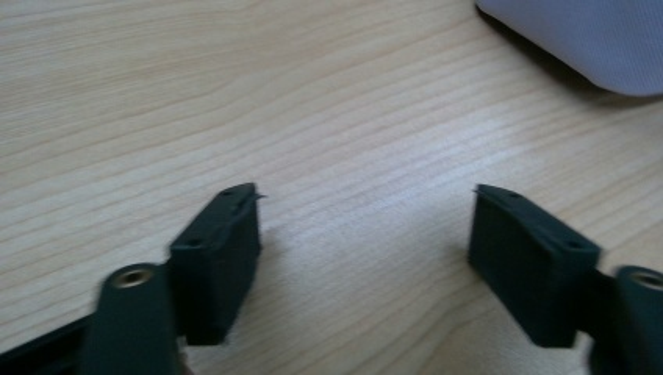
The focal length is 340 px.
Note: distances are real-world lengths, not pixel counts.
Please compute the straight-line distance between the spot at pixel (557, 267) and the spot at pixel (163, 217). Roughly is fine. A string stretched from the spot at pixel (557, 267) to the spot at pixel (163, 217) would measure 0.11 m.
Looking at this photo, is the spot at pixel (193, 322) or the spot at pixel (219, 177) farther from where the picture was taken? In this photo, of the spot at pixel (193, 322) and the spot at pixel (219, 177), the more distant one is the spot at pixel (219, 177).
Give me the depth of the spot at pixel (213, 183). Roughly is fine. The camera is separated from the spot at pixel (213, 183) by 0.12 m.
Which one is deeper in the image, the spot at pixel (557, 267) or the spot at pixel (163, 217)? Looking at the spot at pixel (163, 217) and the spot at pixel (557, 267), the one further back is the spot at pixel (163, 217).
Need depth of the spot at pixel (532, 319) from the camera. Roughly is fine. The distance between the lens and the spot at pixel (532, 319) is 0.07 m.
